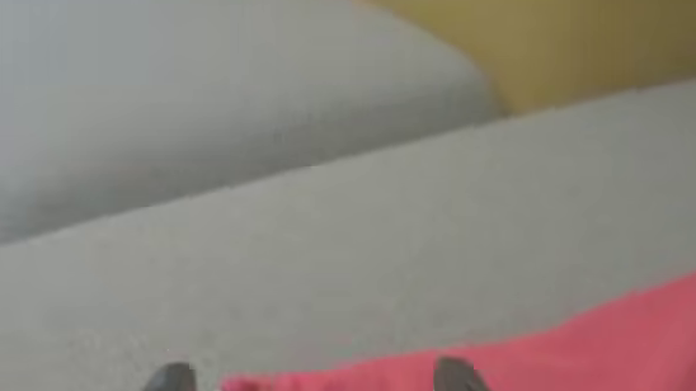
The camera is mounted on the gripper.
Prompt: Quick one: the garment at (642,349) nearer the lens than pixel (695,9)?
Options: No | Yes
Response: Yes

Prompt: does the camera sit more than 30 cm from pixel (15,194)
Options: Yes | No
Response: Yes

